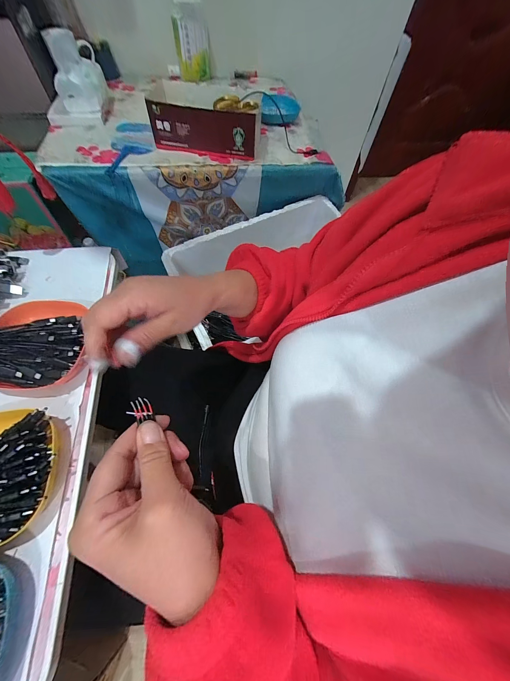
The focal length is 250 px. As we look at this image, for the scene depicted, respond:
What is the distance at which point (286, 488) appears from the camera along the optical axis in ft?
0.69

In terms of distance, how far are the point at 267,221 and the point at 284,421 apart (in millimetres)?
636

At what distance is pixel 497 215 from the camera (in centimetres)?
15.2

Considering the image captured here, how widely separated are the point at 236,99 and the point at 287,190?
9.65 inches

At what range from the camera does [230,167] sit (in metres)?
0.62

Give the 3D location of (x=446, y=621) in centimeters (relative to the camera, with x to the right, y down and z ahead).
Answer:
(8.8, 12.9, 11.6)

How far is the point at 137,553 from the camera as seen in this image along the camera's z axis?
13.8cm

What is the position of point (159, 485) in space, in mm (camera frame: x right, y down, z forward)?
(-59, 89, 154)

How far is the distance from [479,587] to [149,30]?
4.455 ft

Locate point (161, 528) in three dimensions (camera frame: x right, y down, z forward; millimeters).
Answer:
(-53, 106, 143)

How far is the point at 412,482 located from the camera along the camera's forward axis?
15.5 cm

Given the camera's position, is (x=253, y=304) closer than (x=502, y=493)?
No

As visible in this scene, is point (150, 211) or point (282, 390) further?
point (150, 211)

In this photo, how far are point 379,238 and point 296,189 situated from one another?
586 mm

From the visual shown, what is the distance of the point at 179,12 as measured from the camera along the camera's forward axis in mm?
643

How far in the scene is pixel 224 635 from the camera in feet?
0.44

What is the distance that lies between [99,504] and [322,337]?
0.21 metres

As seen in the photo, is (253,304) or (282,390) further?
(253,304)

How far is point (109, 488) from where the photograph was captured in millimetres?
156

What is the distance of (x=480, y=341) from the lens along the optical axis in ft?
0.49

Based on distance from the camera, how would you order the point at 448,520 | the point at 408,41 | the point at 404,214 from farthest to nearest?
1. the point at 408,41
2. the point at 404,214
3. the point at 448,520

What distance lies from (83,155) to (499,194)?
0.77 meters

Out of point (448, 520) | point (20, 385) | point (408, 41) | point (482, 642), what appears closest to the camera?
point (482, 642)
